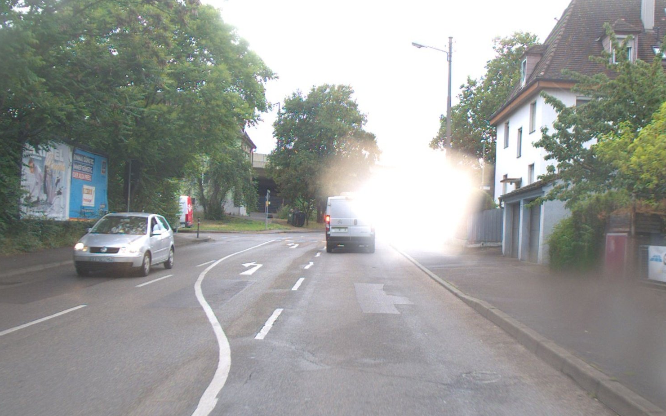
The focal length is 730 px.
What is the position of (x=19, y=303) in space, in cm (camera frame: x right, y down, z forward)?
(-511, 149, 1201)

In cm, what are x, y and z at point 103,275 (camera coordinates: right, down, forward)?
(-541, 152, 1728)

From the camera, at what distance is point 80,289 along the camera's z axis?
1469 cm

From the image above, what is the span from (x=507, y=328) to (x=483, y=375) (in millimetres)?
2841

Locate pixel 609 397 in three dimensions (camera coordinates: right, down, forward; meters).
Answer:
(2.36, 1.54, 6.09)

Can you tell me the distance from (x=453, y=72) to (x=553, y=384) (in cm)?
3099

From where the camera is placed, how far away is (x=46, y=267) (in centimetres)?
1836

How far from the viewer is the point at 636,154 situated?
42.2 ft

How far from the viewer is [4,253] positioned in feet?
63.2

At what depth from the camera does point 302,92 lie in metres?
76.6

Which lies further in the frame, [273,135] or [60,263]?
[273,135]

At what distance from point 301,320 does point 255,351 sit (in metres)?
2.55

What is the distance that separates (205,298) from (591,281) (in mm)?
8096

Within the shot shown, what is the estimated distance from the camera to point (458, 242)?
113 feet

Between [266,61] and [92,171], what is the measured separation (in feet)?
36.8

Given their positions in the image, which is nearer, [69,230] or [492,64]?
[69,230]

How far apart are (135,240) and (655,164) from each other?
11.7 m

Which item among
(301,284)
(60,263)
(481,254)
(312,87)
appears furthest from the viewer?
(312,87)

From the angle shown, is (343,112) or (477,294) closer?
(477,294)

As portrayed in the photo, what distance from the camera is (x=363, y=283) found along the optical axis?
54.1 ft

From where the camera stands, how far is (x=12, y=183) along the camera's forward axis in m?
19.7

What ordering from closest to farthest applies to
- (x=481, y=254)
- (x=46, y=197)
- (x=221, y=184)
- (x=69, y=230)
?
(x=46, y=197) < (x=69, y=230) < (x=481, y=254) < (x=221, y=184)

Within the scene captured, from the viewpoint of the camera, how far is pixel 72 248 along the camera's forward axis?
78.0 feet
